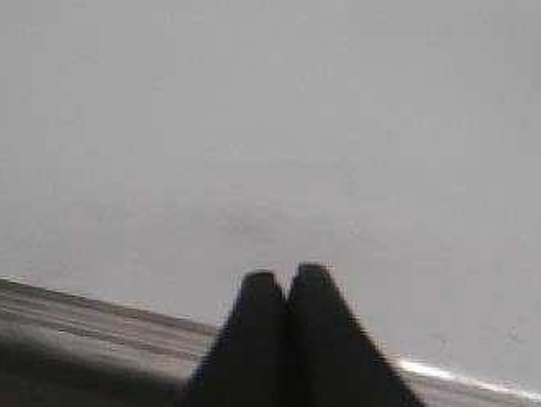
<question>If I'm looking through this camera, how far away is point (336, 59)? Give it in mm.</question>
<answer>262</answer>
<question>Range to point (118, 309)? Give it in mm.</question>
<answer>256</answer>
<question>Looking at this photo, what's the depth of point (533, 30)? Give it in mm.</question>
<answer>253</answer>
